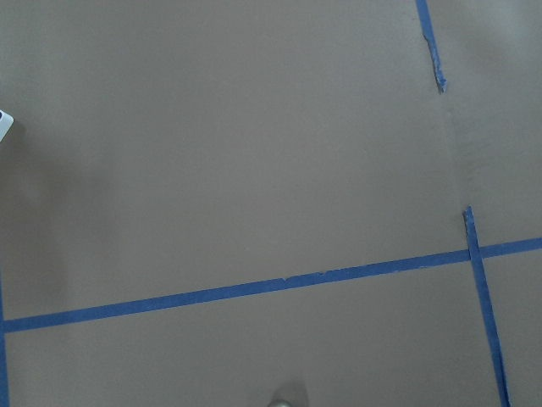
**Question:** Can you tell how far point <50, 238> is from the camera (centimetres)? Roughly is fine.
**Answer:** I'd say 33 centimetres.

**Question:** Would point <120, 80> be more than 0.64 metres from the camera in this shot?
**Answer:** No

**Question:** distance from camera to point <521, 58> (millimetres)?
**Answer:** About 366 millimetres.

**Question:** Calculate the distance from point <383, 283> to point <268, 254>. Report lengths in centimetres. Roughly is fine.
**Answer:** 10 centimetres

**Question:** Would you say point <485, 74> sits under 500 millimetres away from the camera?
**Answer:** Yes

